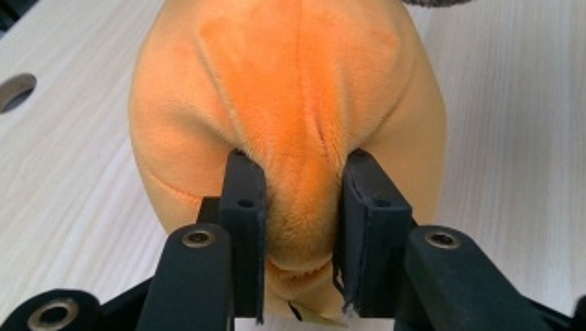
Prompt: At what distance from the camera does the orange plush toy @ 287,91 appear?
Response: about 8.5 centimetres

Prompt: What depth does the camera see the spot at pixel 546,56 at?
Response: about 25.0 centimetres

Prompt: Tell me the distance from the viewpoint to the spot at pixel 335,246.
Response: about 9.4 centimetres

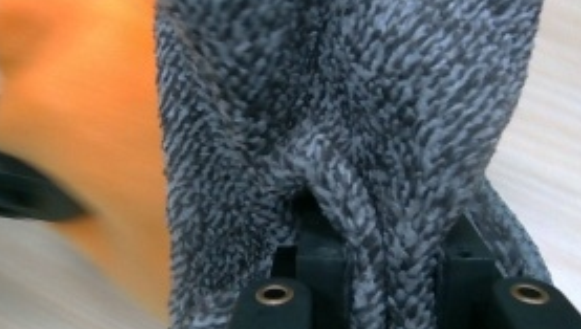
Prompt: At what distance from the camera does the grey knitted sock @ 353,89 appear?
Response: about 7.5 centimetres

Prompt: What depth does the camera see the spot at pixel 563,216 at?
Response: about 21.3 centimetres

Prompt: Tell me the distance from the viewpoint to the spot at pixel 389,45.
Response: about 7.1 centimetres

